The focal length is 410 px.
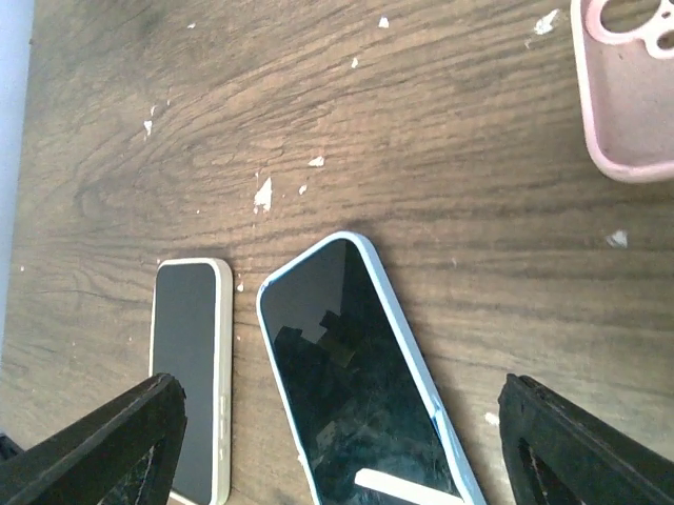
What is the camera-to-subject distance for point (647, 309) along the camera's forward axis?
12.9cm

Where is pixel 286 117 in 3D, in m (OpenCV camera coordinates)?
(-0.028, -0.078, 0.238)

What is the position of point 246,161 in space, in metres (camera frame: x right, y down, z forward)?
(-0.055, -0.057, 0.257)

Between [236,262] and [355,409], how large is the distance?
0.394 ft

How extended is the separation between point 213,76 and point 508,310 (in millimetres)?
249

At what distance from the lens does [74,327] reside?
1.318 ft

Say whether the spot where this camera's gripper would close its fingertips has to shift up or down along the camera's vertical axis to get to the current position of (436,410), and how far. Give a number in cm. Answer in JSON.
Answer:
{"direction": "down", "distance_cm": 2.7}

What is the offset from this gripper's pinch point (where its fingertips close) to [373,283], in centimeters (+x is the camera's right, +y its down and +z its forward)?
(1.5, -2.1, 8.5)

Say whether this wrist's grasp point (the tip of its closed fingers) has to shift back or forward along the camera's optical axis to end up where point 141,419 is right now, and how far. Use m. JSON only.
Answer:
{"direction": "back", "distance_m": 0.020}

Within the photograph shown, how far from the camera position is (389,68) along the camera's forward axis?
0.645ft

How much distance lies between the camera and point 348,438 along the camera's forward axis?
183 mm

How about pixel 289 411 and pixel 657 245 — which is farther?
pixel 289 411

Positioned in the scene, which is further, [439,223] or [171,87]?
[171,87]

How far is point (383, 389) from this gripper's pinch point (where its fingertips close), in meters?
0.084

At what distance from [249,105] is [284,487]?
0.737 feet

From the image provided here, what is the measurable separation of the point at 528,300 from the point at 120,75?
0.401 meters

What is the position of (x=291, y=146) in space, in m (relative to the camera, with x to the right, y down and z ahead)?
(-0.025, -0.060, 0.233)

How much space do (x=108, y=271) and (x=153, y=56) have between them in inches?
7.51

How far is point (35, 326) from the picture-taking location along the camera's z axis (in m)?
0.469

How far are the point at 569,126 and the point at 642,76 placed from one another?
2.5cm

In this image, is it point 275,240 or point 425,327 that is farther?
point 275,240

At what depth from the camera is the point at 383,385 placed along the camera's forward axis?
0.174 m

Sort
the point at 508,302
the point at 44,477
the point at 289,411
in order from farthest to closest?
the point at 289,411
the point at 508,302
the point at 44,477

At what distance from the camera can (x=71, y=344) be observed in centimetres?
40.2

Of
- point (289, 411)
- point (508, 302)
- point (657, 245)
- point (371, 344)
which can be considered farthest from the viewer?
point (289, 411)

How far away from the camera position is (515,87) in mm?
160

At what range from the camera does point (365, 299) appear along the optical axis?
182mm
